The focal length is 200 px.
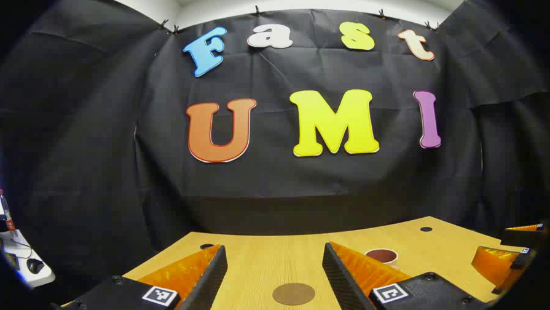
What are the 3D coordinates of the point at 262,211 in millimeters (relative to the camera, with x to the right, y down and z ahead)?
(-46, 227, 673)

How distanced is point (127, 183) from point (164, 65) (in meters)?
0.649

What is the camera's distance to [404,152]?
2.207ft

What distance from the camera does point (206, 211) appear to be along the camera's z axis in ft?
2.225

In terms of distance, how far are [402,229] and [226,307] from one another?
0.655 meters

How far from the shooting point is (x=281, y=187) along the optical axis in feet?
2.223

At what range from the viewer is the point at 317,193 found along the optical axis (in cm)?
66.9

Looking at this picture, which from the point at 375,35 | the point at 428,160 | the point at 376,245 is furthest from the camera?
the point at 375,35

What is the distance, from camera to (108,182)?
559 mm

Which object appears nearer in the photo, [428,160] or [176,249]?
[176,249]

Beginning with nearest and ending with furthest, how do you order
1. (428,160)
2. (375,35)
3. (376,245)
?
1. (376,245)
2. (428,160)
3. (375,35)

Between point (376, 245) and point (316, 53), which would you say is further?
point (316, 53)

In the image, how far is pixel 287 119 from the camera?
0.716 m

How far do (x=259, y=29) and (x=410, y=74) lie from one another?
765mm

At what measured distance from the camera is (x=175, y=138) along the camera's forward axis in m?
0.710

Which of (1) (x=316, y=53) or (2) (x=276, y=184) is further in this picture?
(1) (x=316, y=53)

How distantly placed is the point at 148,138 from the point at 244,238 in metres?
0.594

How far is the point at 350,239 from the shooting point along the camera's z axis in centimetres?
56.7

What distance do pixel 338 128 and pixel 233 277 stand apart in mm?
643

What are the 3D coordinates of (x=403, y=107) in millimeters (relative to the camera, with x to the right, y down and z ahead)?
(549, -240, 697)

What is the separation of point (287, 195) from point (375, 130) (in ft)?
1.456

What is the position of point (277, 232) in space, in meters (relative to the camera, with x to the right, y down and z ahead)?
(0.009, 0.322, 0.669)

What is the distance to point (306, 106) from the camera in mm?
716
